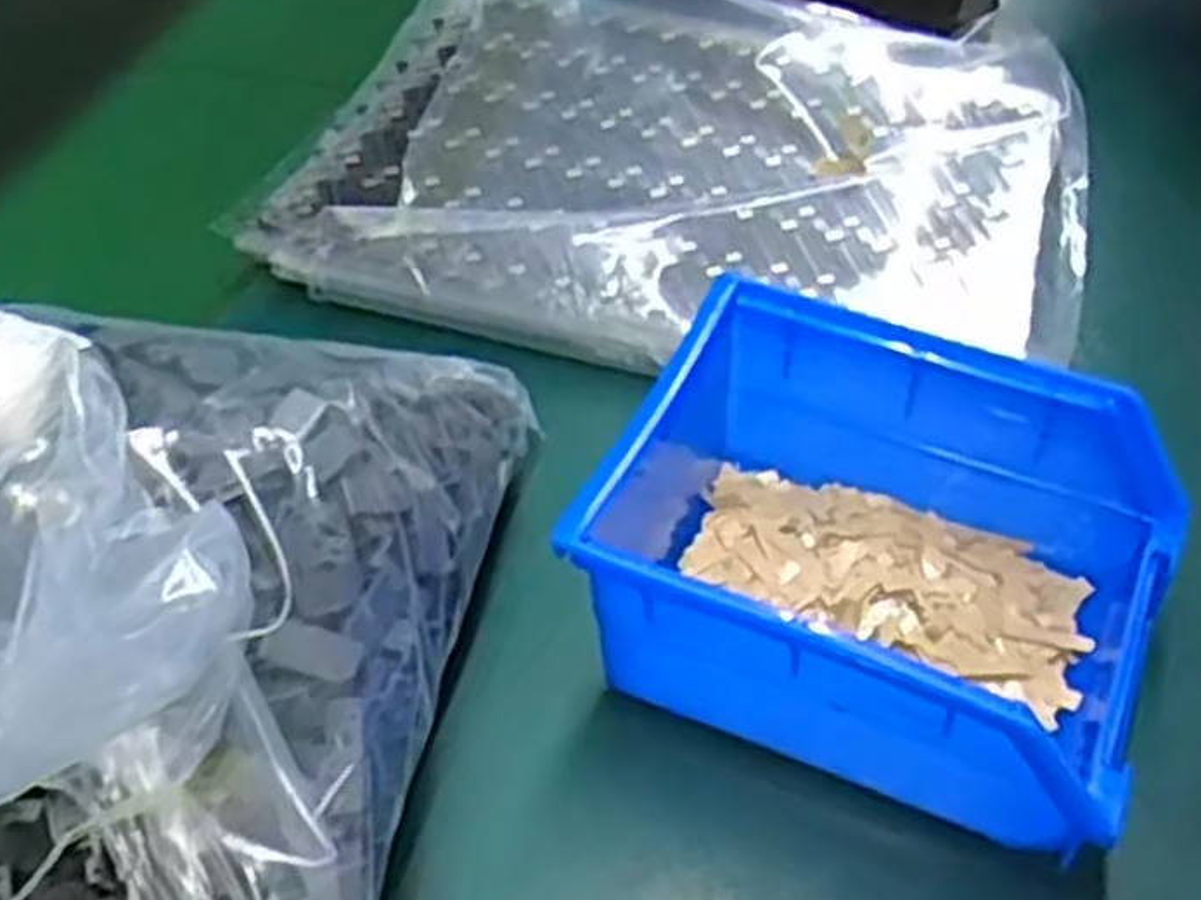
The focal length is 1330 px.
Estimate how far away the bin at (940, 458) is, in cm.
34.8
